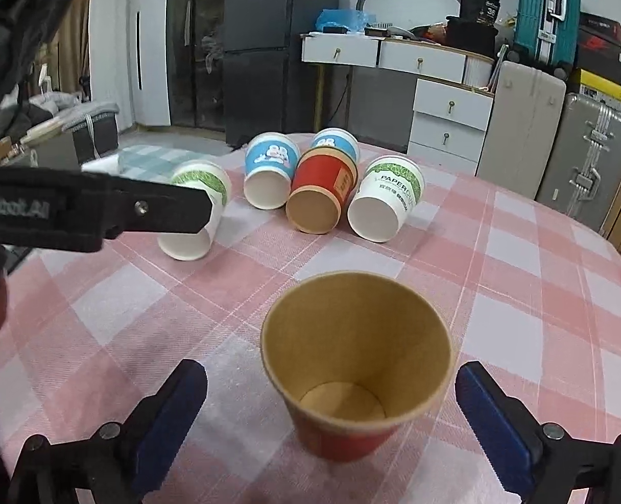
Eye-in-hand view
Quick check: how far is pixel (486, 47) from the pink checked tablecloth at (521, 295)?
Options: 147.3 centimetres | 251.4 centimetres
147.3 centimetres
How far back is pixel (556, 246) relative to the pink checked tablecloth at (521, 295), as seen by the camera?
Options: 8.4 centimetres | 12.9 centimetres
8.4 centimetres
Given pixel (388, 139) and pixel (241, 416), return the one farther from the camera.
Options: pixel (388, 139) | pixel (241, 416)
pixel (388, 139)
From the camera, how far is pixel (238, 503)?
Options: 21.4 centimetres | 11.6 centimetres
11.6 centimetres
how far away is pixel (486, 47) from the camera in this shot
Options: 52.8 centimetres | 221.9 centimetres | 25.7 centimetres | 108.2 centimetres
108.2 centimetres
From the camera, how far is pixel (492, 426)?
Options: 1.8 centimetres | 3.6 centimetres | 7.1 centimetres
7.1 centimetres
